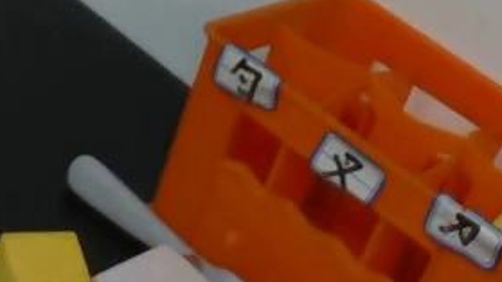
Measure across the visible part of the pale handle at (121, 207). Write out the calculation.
Actual size: about 6.8 cm
Endpoints: (72, 163), (163, 244)
Size in pixels = sqrt((163 - 72)^2 + (244 - 163)^2) = 122 px
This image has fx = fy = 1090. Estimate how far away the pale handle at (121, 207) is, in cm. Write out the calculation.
Depth = focal length * actual size / size in pixels = 1090 * 6.8 / 122 = 60.8 cm
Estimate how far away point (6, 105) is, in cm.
63.6
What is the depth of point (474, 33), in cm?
62.4
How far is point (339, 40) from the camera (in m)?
0.674
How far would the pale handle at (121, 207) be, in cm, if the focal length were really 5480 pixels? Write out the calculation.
Depth = focal length * actual size / size in pixels = 5480 * 6.8 / 122 = 305.4 cm
